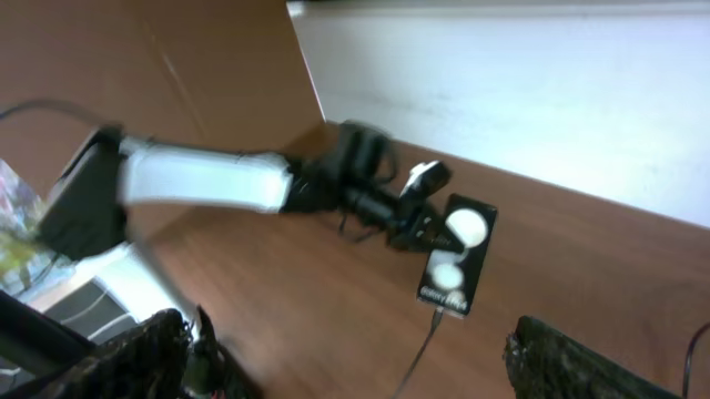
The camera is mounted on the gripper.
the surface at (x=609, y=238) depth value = 0.69 m
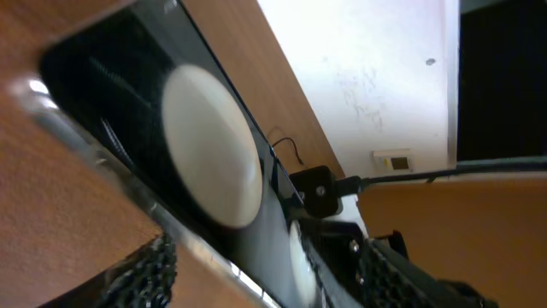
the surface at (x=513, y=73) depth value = 0.69 m
